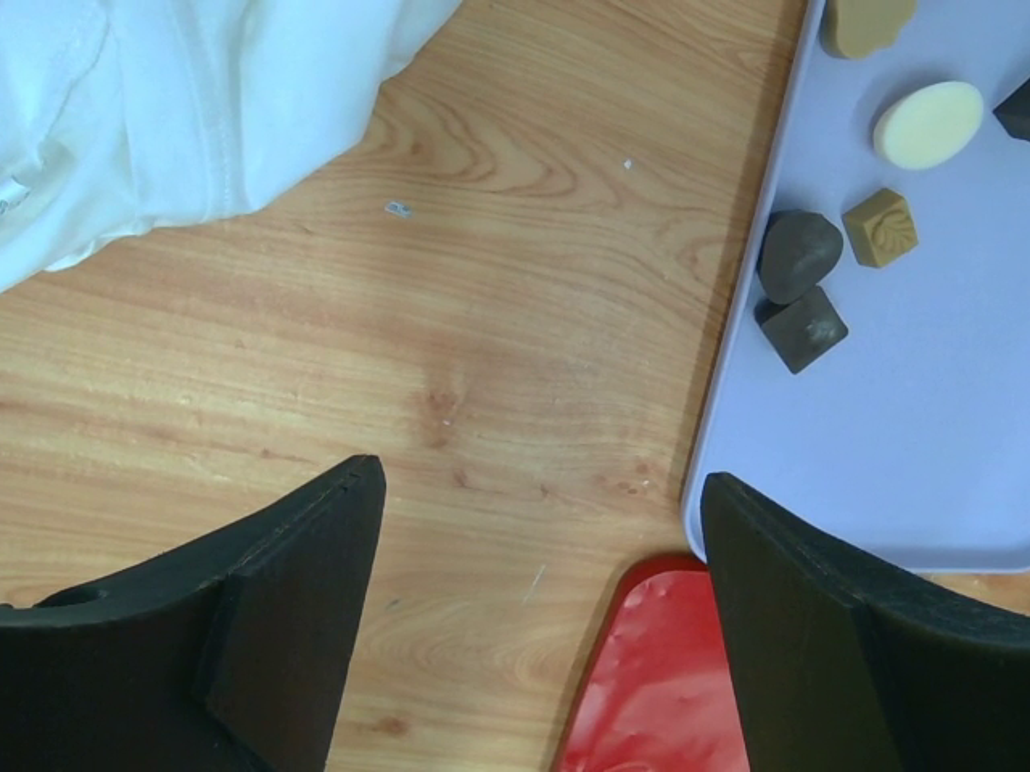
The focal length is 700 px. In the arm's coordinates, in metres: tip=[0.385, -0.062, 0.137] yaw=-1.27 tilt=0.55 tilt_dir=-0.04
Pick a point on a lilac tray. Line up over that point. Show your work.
Lilac tray: at (940, 443)
Where the gripper would land: (481, 328)
Gap right in the picture ≈ 0.213 m
Gap up in the picture ≈ -0.063 m
Picture right, in the arm's axes = (cos(yaw), sin(yaw)) = (cos(-1.27), sin(-1.27)) = (0.296, -0.955)
Picture up, in the arm's axes = (-sin(yaw), cos(yaw)) = (0.955, 0.296)
Move = gap right × picture right + gap up × picture up = 0.213 × (0.296, -0.955) + (-0.063) × (0.955, 0.296) = (0.003, -0.222) m
Goal = tip + move = (0.385, -0.062) + (0.003, -0.222) = (0.388, -0.284) m
Distance to move = √(0.003² + (-0.222)²) = 0.222 m
Lined up already (within 0.02 m)? 0.222 ≥ 0.02, so no
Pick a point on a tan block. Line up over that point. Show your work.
Tan block: at (879, 224)
Where the gripper would land: (481, 328)
Gap right in the picture ≈ 0.147 m
Gap up in the picture ≈ 0.040 m
Picture right, in the arm's axes = (cos(yaw), sin(yaw)) = (cos(-1.27), sin(-1.27)) = (0.296, -0.955)
Picture up, in the arm's axes = (-sin(yaw), cos(yaw)) = (0.955, 0.296)
Move = gap right × picture right + gap up × picture up = 0.147 × (0.296, -0.955) + 0.040 × (0.955, 0.296) = (0.082, -0.129) m
Goal = tip + move = (0.385, -0.062) + (0.082, -0.129) = (0.467, -0.191) m
Distance to move = √(0.082² + (-0.129)²) = 0.153 m
Lined up already (within 0.02 m)? 0.153 ≥ 0.02, so no
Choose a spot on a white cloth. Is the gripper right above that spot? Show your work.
White cloth: at (68, 124)
Where the gripper would land: (481, 328)
Gap right in the picture ≈ -0.106 m
Gap up in the picture ≈ 0.071 m
Picture right, in the arm's axes = (cos(yaw), sin(yaw)) = (cos(-1.27), sin(-1.27)) = (0.296, -0.955)
Picture up, in the arm's axes = (-sin(yaw), cos(yaw)) = (0.955, 0.296)
Move = gap right × picture right + gap up × picture up = -0.106 × (0.296, -0.955) + 0.071 × (0.955, 0.296) = (0.036, 0.122) m
Goal = tip + move = (0.385, -0.062) + (0.036, 0.122) = (0.421, 0.060) m
Distance to move = √(0.036² + 0.122²) = 0.127 m
Lined up (within 0.02 m)? 0.127 ≥ 0.02, so no
